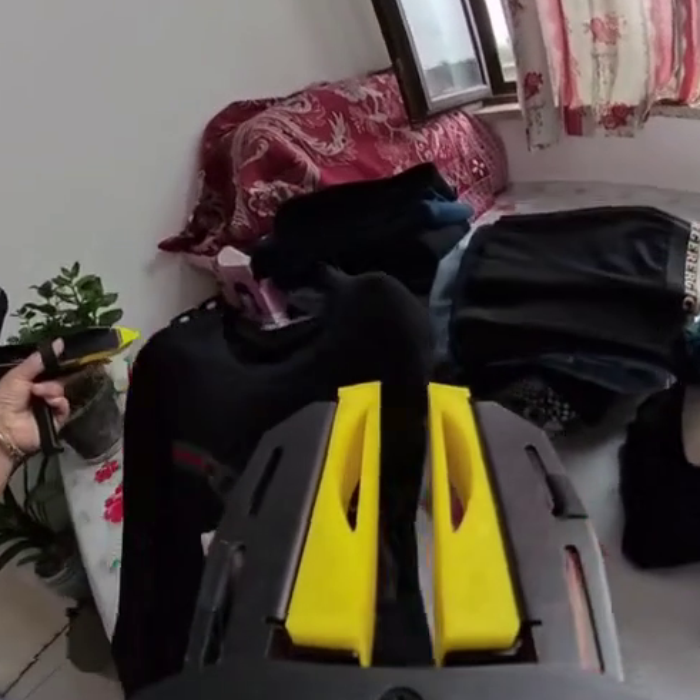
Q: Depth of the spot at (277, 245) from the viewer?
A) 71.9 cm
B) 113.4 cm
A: A)
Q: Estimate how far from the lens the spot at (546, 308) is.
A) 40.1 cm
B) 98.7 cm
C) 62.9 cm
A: A)
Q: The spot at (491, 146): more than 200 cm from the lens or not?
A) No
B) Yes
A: A)
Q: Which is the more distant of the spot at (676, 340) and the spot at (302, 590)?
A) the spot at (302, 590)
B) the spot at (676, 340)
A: B)
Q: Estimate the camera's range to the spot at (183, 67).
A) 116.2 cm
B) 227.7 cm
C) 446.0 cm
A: A)
